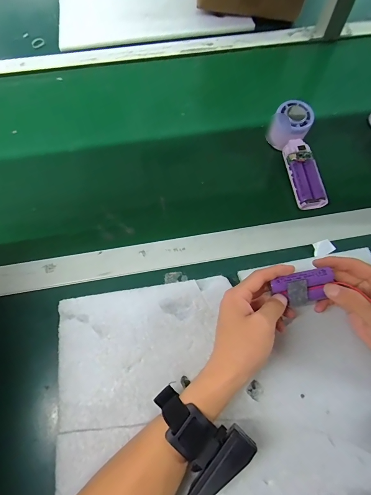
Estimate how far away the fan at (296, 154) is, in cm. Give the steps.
Endpoints: (286, 101), (304, 210)
True span ≈ 16.6 cm
Apparent span = √((304 − 286)² + (210 − 101)²) = 110 px
Focal length ≈ 290 px
Distance from the camera = focal length × true span / apparent span = 290 × 16.6 / 110 = 43.8 cm
